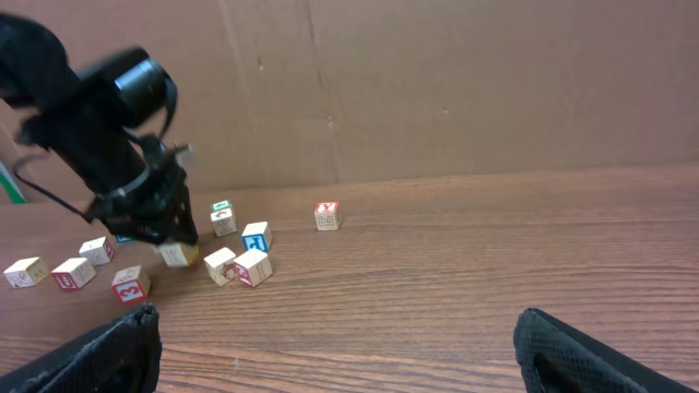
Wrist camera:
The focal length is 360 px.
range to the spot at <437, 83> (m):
0.554
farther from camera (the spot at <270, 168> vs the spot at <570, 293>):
spot at <270, 168>
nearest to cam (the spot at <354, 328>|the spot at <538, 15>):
spot at <354, 328>
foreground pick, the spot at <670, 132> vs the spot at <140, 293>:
spot at <140, 293>
